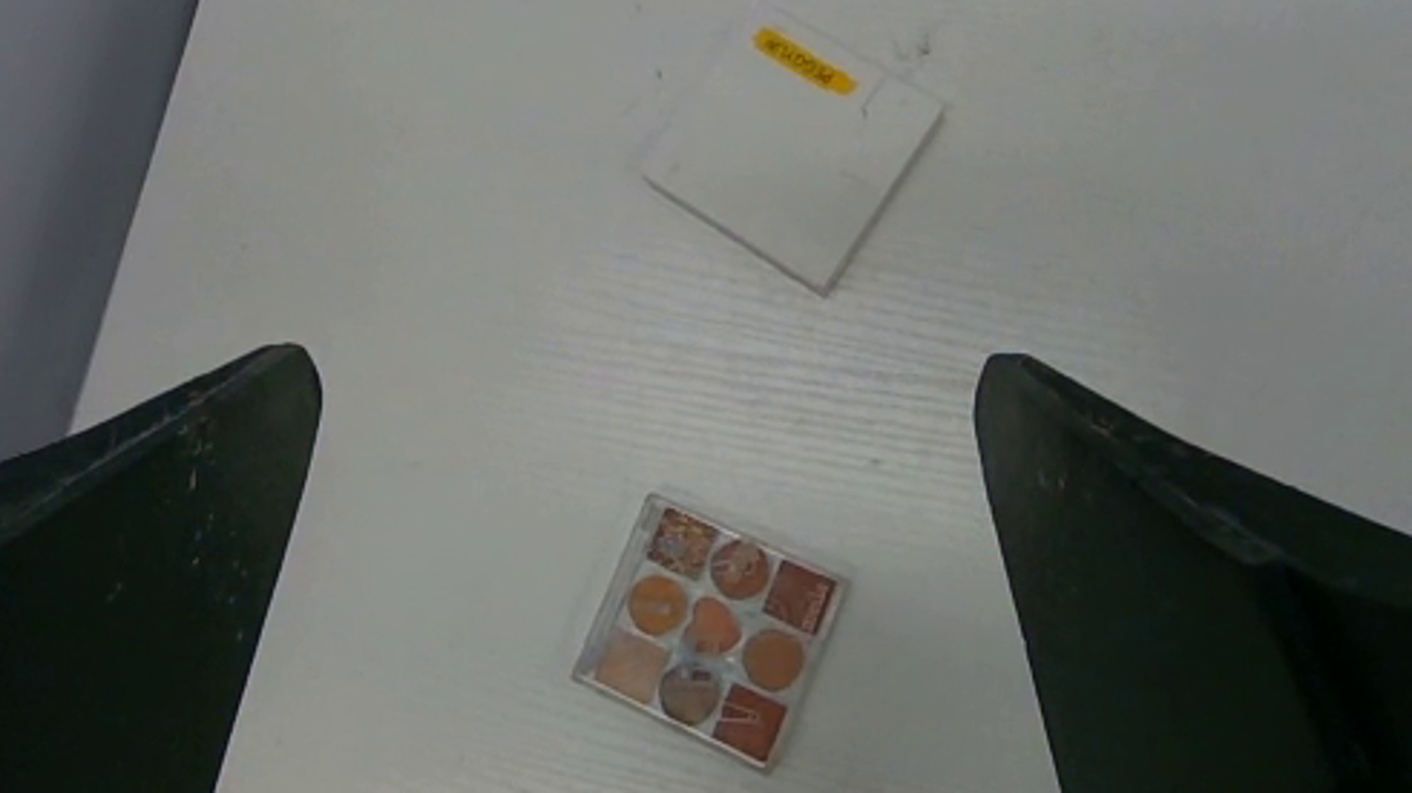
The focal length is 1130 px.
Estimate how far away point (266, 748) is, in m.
0.377
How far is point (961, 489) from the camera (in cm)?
36.0
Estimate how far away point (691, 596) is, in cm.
36.4
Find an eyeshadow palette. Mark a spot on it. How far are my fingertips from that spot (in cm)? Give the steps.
Where the fingertips would meet: pixel (645, 373), depth ≈ 14.9 cm
Eyeshadow palette: pixel (708, 636), depth ≈ 36.0 cm
Ahead = object depth − fingertip depth = 36.0 − 14.9 = 21.1 cm
Right of the fingertips ≈ 1.2 cm
Down from the fingertips ≈ 10.9 cm
Total distance = √(ahead² + right² + down²) = √(21.1² + 1.2² + 10.9²) = 23.8 cm
